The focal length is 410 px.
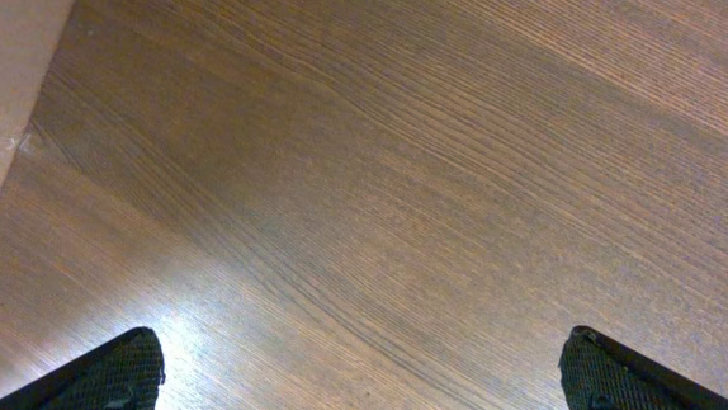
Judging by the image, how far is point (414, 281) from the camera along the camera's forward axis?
0.334 metres

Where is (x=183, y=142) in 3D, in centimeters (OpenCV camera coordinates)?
(-16.4, -5.7, 37.4)

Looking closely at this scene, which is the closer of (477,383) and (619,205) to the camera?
(619,205)

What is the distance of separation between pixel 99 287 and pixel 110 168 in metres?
0.117

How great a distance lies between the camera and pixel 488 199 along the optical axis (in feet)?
1.048

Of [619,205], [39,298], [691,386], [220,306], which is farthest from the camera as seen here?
[39,298]

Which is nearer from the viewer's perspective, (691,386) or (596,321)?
(691,386)

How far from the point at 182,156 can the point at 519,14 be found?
308 mm

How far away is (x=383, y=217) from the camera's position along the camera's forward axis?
13.28 inches

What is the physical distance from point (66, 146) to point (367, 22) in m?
0.316

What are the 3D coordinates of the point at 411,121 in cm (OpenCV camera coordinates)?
(3.8, -6.7, 32.9)

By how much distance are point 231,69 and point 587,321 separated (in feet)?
1.170

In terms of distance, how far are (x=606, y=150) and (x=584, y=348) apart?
261 mm

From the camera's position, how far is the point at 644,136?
29.4 centimetres

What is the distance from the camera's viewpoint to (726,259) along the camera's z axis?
287 millimetres

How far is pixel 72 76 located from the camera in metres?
0.397

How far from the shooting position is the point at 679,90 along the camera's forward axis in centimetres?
28.8

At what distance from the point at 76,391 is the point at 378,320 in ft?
0.944

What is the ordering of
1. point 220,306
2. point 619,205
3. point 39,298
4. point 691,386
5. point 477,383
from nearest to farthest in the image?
point 691,386, point 619,205, point 477,383, point 220,306, point 39,298

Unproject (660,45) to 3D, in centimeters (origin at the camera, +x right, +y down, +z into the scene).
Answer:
(21.2, -11.5, 28.9)

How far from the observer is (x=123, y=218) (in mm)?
391

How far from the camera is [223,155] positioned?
1.200 feet
